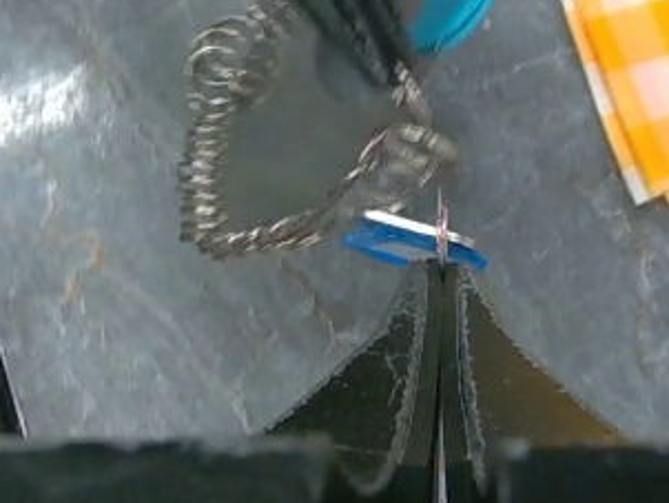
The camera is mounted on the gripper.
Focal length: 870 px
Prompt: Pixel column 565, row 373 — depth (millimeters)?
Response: 357 mm from the camera.

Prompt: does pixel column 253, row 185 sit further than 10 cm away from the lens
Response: Yes

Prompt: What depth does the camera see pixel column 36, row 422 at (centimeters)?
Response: 33.1 cm from the camera.

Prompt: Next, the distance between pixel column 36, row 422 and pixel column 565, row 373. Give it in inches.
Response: Best guess: 8.0 in.

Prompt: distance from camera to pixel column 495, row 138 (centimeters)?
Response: I'd estimate 35.9 cm.

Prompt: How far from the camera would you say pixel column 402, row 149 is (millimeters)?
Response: Roughly 205 mm.

